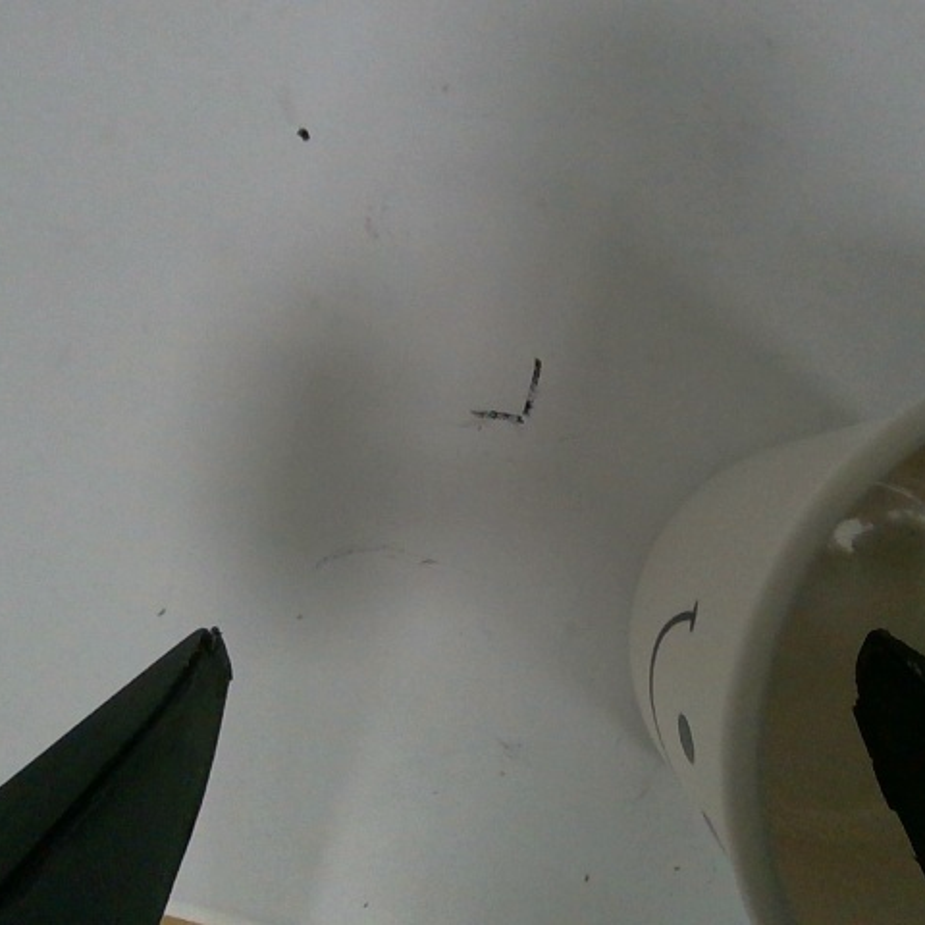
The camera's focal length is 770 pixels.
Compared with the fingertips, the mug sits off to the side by 3.4 inches to the right.
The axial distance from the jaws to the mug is 2.1 inches.
